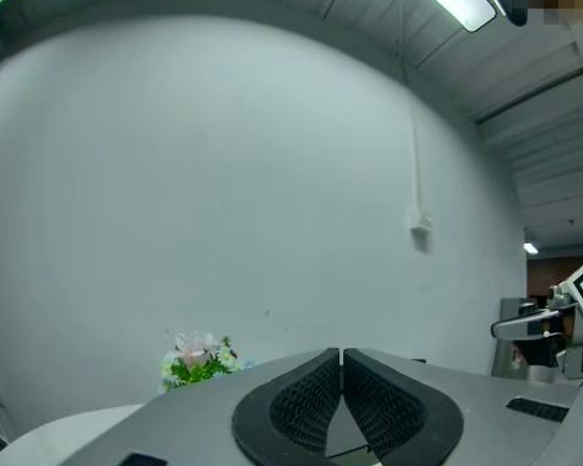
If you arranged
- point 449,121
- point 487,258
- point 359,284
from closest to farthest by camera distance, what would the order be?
point 359,284 → point 487,258 → point 449,121

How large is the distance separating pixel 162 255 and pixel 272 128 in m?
0.467

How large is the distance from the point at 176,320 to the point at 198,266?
144mm

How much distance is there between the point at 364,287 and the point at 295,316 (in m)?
0.231

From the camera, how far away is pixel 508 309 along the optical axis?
2.101ft

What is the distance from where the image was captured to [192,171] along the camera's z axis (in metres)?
0.493

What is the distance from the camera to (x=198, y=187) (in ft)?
1.602

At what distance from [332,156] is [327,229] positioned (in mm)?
251

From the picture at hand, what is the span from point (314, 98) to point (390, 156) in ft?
1.204

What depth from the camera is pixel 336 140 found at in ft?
2.005

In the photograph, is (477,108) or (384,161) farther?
(477,108)

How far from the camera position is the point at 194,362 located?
259 millimetres

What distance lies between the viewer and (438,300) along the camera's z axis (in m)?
0.579

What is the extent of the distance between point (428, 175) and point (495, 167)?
1209mm

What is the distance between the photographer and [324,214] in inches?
21.46

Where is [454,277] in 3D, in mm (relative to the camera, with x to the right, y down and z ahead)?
(731, 188, 624)

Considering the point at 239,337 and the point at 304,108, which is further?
the point at 304,108

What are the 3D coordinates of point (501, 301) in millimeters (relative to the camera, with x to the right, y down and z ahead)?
(1401, 439, 706)

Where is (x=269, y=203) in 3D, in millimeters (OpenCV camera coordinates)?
(-59, -80, 518)

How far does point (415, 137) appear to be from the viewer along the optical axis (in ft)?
2.396

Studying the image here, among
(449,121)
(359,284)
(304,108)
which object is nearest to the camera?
(359,284)

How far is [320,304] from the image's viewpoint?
48.8cm
